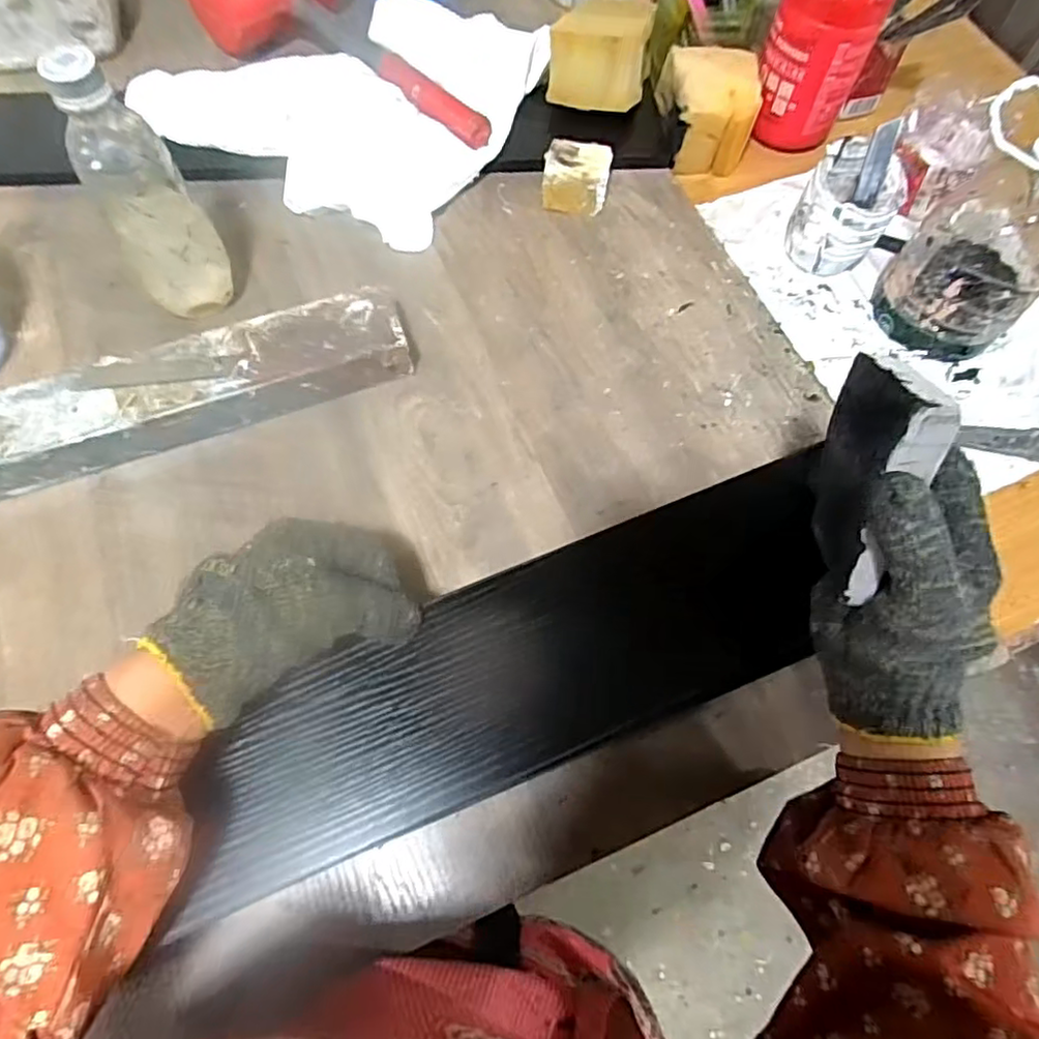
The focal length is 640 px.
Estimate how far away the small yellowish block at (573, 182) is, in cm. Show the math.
Opposite edges: (577, 141), (577, 215)
Physical size ≈ 6.1 cm
Size in pixels = 215 - 141 = 74 px
Distance from the camera = focal length × physical size / size in pixels = 640 × 6.1 / 74 = 52.8 cm
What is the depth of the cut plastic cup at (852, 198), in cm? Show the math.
Opposite edges: (903, 119), (800, 269)
Physical size ≈ 14.7 cm
Size in pixels = √((903 - 800)² + (269 - 119)²) = 182 px
Distance from the camera = focal length × physical size / size in pixels = 640 × 14.7 / 182 = 51.7 cm
